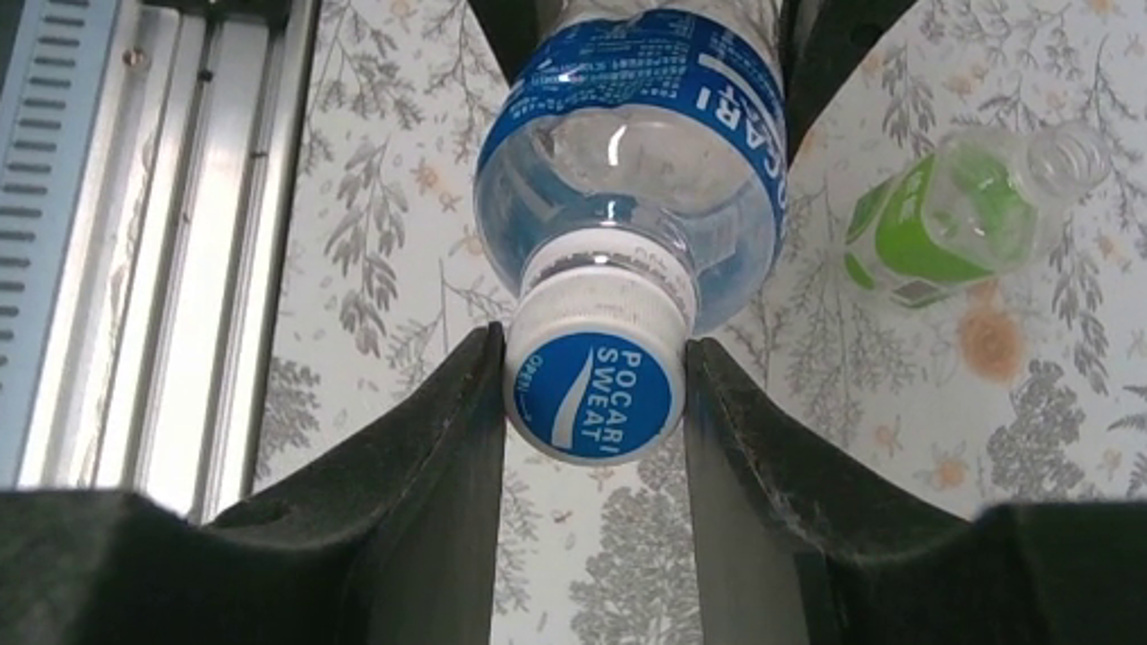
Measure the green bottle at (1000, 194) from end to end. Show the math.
Physical span ≈ 13.3 cm
Edge pixels: (848, 257), (1108, 151)
Span in pixels = √((1108 - 848)² + (257 - 151)²) = 281 px
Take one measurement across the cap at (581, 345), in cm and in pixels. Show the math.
Physical span ≈ 2.7 cm
Edge pixels: (509, 339), (682, 354)
Span in pixels = √((682 - 509)² + (354 - 339)²) = 174 px
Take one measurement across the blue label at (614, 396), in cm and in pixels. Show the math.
Physical span ≈ 2.4 cm
Edge pixels: (514, 396), (670, 396)
Span in pixels = 670 - 514 = 156 px
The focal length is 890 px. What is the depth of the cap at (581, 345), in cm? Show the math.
Depth = focal length × physical span / span in pixels = 890 × 2.7 / 174 = 13.8 cm
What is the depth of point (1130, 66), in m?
0.589
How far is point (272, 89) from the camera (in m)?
0.445
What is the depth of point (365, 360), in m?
0.415
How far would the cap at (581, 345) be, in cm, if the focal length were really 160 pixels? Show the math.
Depth = focal length × physical span / span in pixels = 160 × 2.7 / 174 = 2.5 cm
